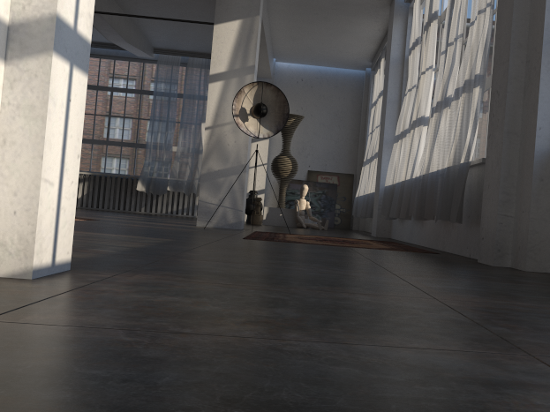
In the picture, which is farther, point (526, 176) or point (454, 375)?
point (526, 176)

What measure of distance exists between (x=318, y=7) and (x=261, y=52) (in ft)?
7.55

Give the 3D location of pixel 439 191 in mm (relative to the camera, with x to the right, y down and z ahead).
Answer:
(1572, -144, 7384)

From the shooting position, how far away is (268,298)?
2345 millimetres

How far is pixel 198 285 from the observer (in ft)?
8.53

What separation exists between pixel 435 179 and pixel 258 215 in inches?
307

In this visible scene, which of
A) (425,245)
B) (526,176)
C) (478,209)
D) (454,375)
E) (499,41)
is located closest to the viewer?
(454,375)

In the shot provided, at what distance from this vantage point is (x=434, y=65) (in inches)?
390

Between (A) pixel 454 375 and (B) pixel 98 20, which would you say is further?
(B) pixel 98 20

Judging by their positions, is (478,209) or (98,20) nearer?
(478,209)

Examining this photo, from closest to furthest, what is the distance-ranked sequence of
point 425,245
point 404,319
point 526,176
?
point 404,319 < point 526,176 < point 425,245

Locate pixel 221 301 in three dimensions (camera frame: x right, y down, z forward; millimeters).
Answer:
(-146, 263, 2199)

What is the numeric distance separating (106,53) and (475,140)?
14.4 meters

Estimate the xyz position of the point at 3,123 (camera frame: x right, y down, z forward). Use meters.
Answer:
(-0.80, -0.25, 2.45)

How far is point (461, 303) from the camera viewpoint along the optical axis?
101 inches

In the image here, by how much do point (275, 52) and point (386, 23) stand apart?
4.29m

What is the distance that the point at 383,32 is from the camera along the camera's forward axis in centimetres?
1517

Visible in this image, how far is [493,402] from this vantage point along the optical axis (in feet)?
3.70

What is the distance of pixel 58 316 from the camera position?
1.73m

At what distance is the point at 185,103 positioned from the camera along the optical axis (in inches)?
758

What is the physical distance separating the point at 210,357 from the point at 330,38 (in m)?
15.4

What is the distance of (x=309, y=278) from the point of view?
321 centimetres

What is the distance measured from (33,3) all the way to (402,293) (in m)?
1.54
